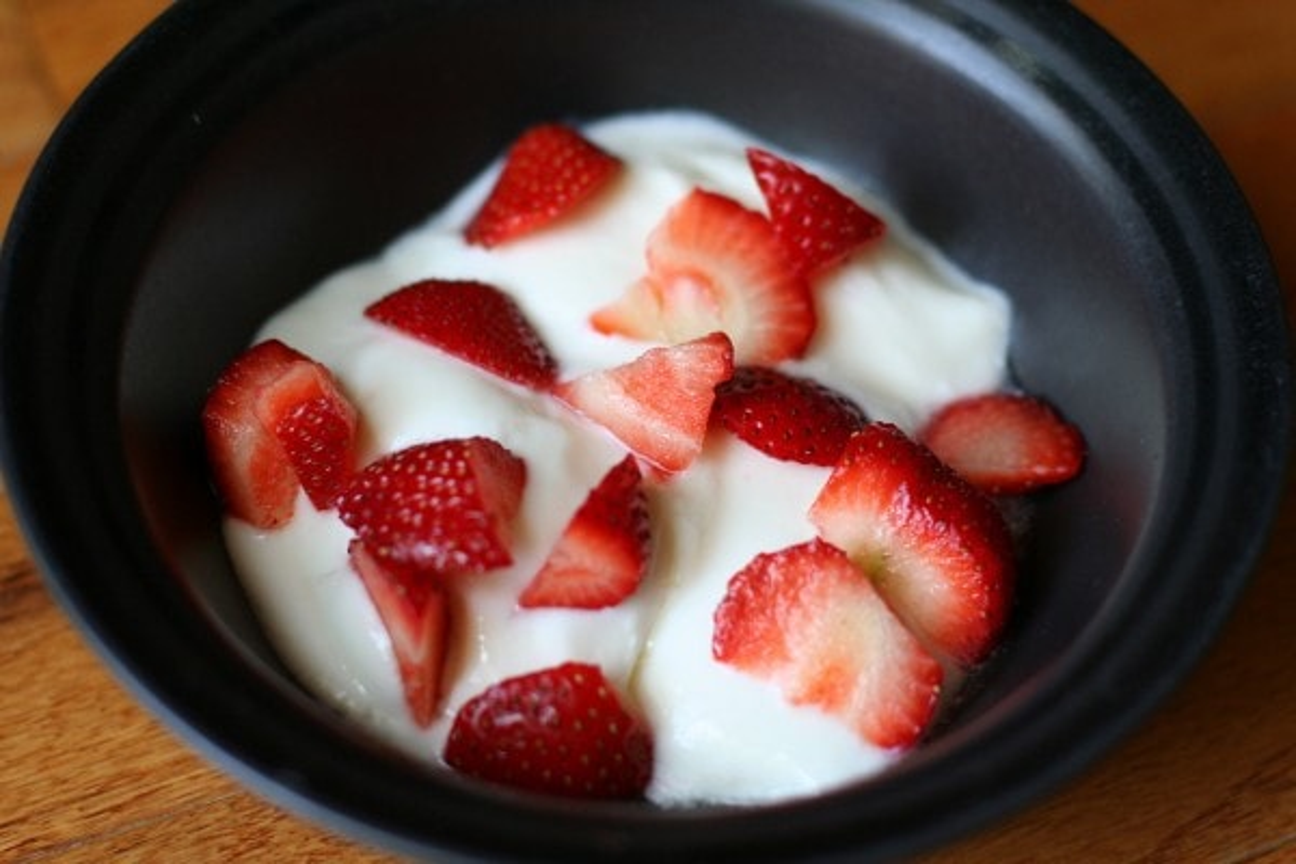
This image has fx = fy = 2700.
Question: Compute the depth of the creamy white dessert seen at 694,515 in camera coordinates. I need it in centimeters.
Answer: 36.9 cm

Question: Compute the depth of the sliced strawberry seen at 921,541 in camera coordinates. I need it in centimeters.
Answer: 36.0 cm

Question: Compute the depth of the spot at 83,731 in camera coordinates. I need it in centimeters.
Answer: 37.0 cm

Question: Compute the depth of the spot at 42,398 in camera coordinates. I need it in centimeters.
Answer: 34.0 cm

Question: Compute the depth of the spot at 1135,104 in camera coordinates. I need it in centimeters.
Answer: 37.7 cm

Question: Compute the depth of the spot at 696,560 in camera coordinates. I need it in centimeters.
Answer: 36.6 cm

